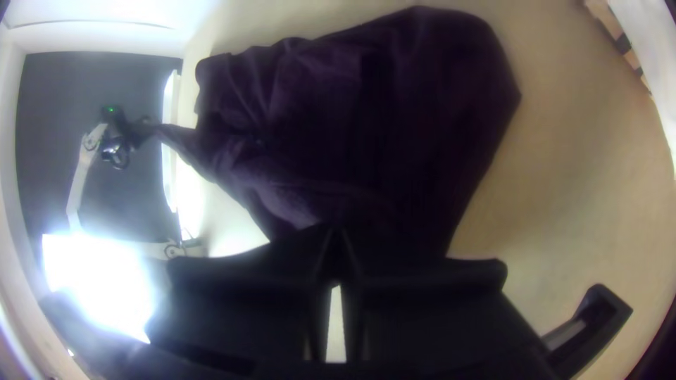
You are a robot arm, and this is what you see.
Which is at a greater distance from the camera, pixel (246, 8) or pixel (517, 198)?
That's pixel (246, 8).
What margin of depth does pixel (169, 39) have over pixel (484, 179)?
Looks like 90.6 cm.
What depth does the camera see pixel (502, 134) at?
It's roughly 14.0 cm from the lens.
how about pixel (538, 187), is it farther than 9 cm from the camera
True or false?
true
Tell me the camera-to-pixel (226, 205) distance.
It's 43.6 cm away.
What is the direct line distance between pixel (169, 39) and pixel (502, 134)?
Straight line: 163.1 cm.
